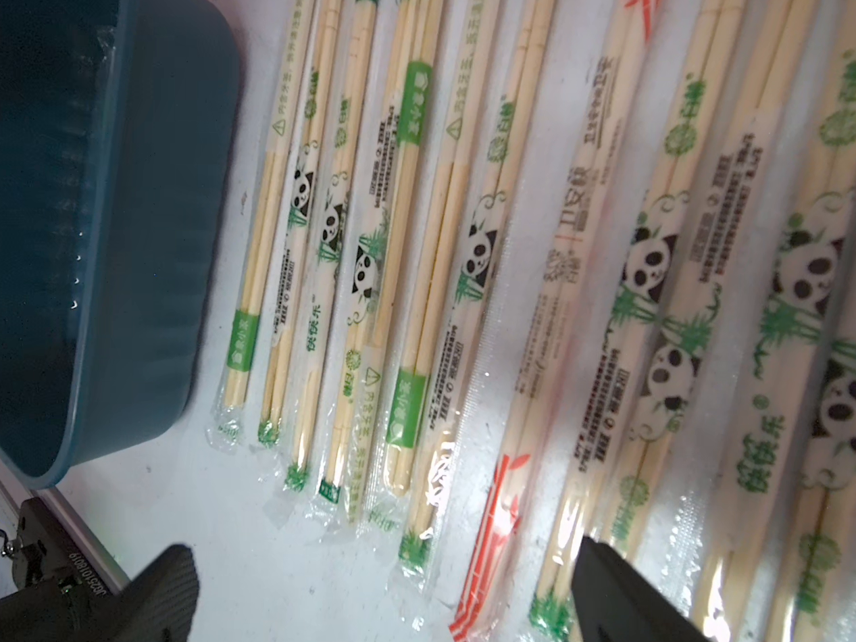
Q: I'd like the distance from the camera to the teal storage box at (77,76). (in inches) Just the number.
A: 11.9
Q: Up-down offset from the TCP line to the teal storage box, per the wrist camera in inches?
A: 3.3 up
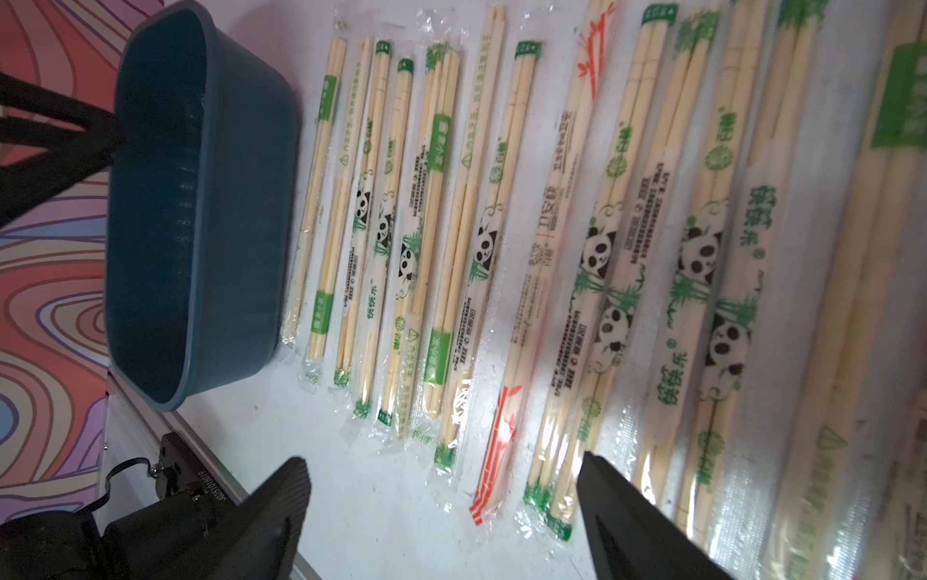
Q: I'd like the distance from the camera to the teal storage box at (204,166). (in inches) Just the number.
A: 7.5
Q: Up-down offset from the TCP line to the teal storage box, per the wrist camera in inches?
A: 2.5 up
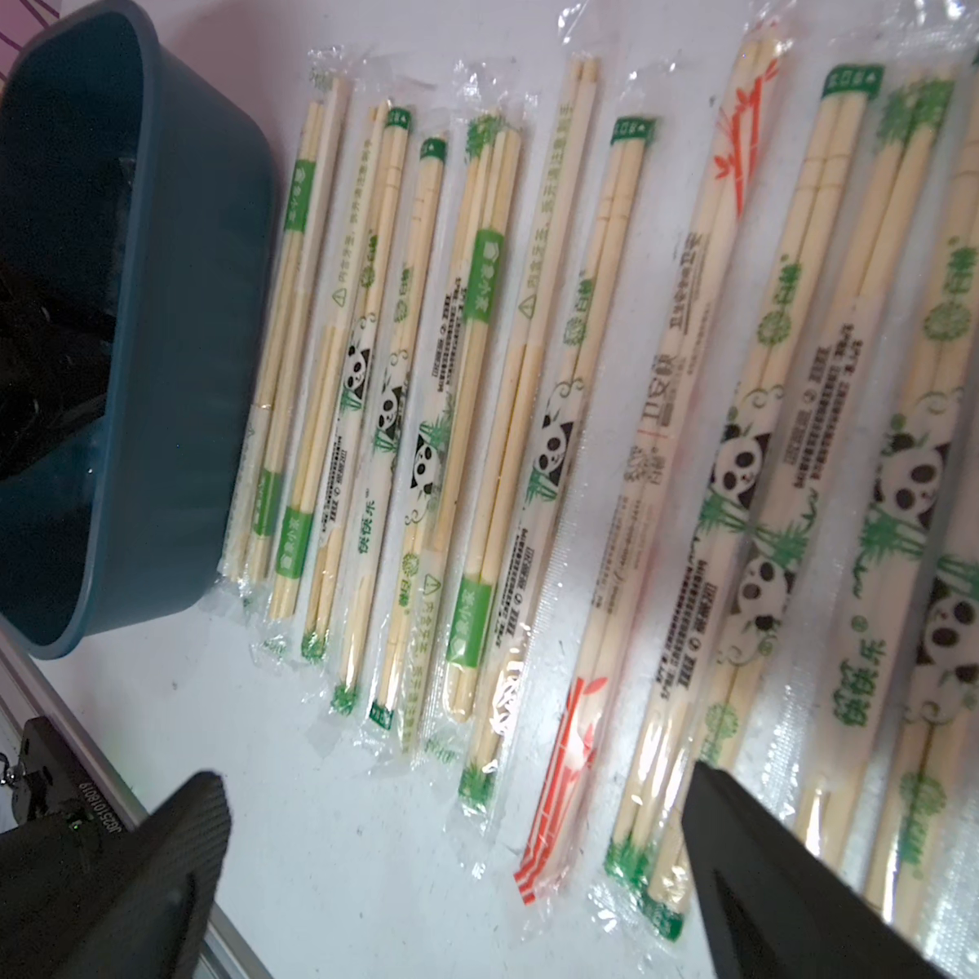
Q: I'd like the distance from the camera to the teal storage box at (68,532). (in inches) Just the number.
A: 12.7
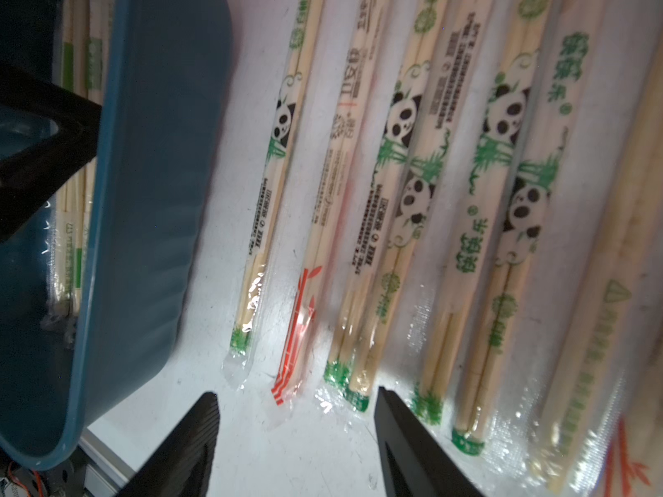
Q: I'd like the distance from the camera to the teal storage box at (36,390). (in inches) Just the number.
A: 6.3
